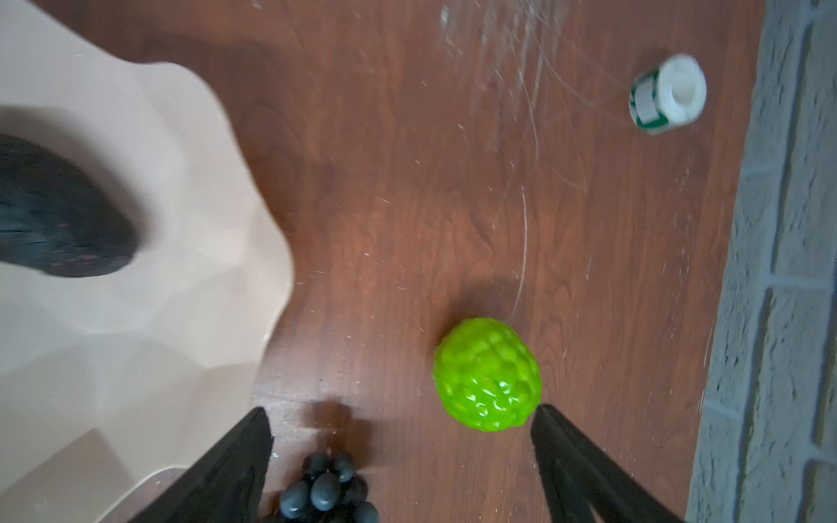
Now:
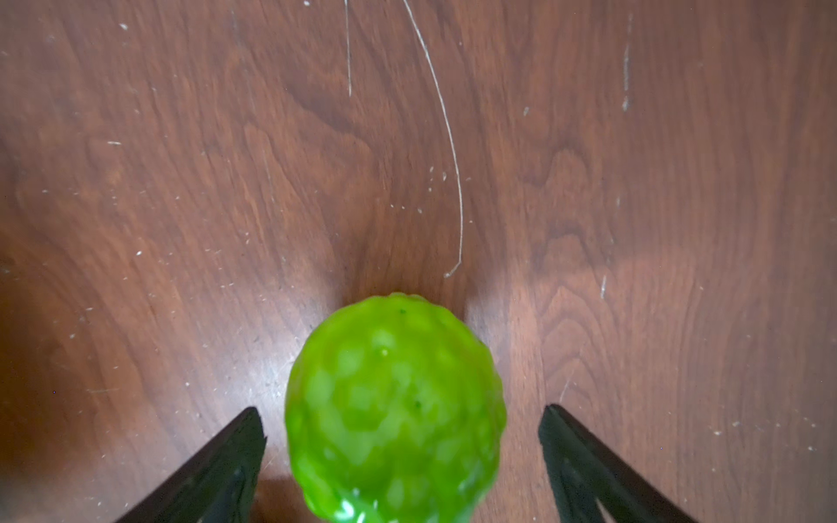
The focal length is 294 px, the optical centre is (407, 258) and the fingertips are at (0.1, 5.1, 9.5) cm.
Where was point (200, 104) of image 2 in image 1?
[432, 204]
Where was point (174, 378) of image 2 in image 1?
[343, 330]
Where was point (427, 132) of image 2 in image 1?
[516, 256]
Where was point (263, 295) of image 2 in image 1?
[417, 300]
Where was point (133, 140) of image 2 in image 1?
[395, 204]
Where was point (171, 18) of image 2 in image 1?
[437, 168]
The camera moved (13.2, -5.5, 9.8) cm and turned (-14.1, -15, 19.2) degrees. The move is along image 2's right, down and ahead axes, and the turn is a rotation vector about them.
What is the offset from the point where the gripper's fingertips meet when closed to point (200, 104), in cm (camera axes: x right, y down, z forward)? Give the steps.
Match in image 1: (432, 204)
Lens distortion: small
With the camera's turn undone = (432, 204) rotated by (14.1, 15, -19.2) degrees = (482, 100)
Shift in x = 482 - 200 = 282 px
Pixels from centre = 482 - 407 = 75 px
Depth = (focal length * move right - pixels from centre * move ahead) / shift = (294 * 13.2 - 75 * 9.8) / 282 = (3880.8 - 735) / 282 = 3145.8 / 282 = 11.2 cm
Right of the camera: about -7.9 cm
Down from the camera: about -5.4 cm
Offset = (right, down, depth) - fingertips = (-7.9, -5.4, 11.2) - (0.1, 5.1, 9.5) = (-8.0, -10.5, 1.7) cm
Is that point where the fingertips would close? no
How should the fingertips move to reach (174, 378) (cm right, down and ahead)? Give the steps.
Match in image 1: (343, 330)
Lens distortion: small
With the camera's turn undone = (343, 330) rotated by (14.1, 15, -19.2) degrees = (435, 260)
Shift in x = 435 - 174 = 261 px
Pixels from centre = 435 - 407 = 28 px
Depth = (focal length * move right - pixels from centre * move ahead) / shift = (294 * 13.2 - 28 * 9.8) / 261 = (3880.8 - 274.4) / 261 = 3606.4 / 261 = 13.8 cm
Right of the camera: about -11.0 cm
Down from the camera: about 5.3 cm
Offset = (right, down, depth) - fingertips = (-11.0, 5.3, 13.8) - (0.1, 5.1, 9.5) = (-11.1, 0.2, 4.3) cm
Is that point where the fingertips would close? no
